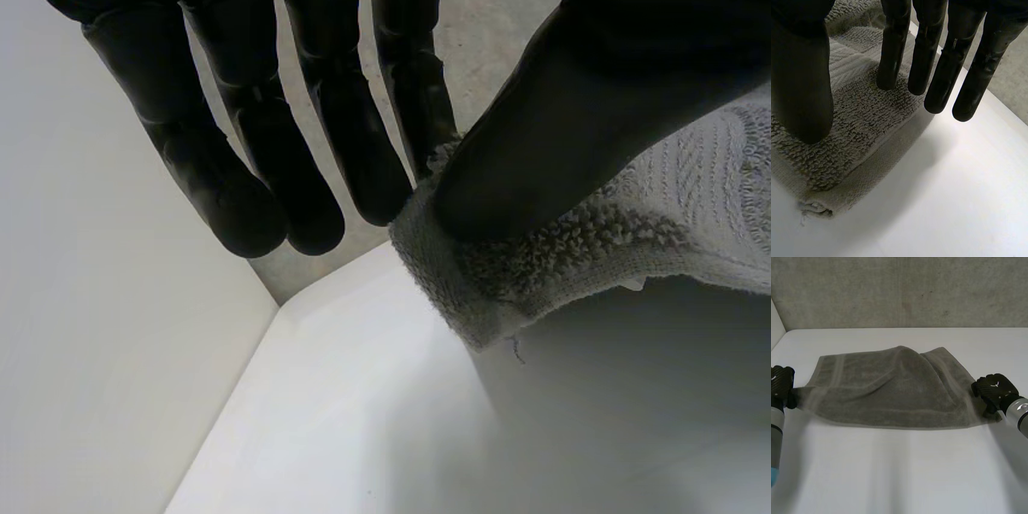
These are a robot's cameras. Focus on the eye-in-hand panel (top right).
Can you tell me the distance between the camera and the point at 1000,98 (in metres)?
0.550

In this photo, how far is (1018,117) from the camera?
0.518 metres

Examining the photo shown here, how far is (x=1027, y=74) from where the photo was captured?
19.95 inches

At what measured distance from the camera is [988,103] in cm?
47.5

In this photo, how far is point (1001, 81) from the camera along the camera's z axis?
0.541 m

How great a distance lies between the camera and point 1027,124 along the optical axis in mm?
527

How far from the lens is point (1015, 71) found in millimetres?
520

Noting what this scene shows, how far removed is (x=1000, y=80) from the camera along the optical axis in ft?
1.776
